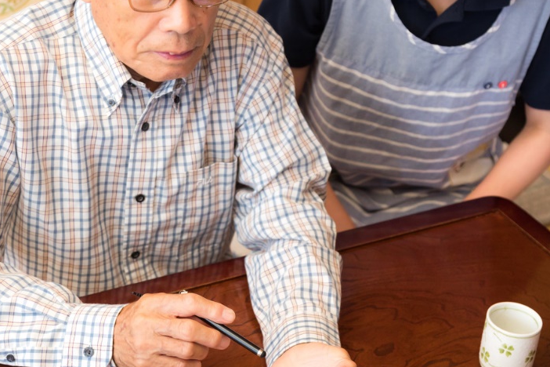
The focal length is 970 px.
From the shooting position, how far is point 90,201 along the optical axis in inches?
62.4

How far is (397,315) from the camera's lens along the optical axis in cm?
149

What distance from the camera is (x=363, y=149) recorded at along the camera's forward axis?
2190mm

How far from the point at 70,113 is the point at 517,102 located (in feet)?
6.87

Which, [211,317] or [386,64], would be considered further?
[386,64]

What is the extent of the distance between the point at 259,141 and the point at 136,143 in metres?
0.21

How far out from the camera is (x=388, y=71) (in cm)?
203

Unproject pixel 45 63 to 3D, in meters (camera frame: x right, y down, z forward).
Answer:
(-0.35, -0.18, 1.47)

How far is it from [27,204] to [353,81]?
809mm

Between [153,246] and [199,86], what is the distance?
0.30 metres

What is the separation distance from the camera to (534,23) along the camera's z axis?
1.96 metres

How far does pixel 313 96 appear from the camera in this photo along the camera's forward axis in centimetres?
216

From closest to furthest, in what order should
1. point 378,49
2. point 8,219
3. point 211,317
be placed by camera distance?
point 211,317
point 8,219
point 378,49

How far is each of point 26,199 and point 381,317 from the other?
585 millimetres

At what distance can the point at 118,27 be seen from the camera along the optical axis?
1429 mm

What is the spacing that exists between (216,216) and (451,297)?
1.43ft

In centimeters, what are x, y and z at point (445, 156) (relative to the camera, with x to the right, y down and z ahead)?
(39, -6, 219)

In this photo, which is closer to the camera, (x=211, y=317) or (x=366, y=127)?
(x=211, y=317)

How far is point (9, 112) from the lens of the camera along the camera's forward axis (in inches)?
56.8

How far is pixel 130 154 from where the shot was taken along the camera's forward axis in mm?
1576

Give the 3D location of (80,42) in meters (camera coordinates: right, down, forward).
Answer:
(-0.30, -0.22, 1.51)

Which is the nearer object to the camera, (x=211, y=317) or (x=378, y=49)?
(x=211, y=317)

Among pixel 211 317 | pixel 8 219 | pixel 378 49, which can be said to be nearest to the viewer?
pixel 211 317
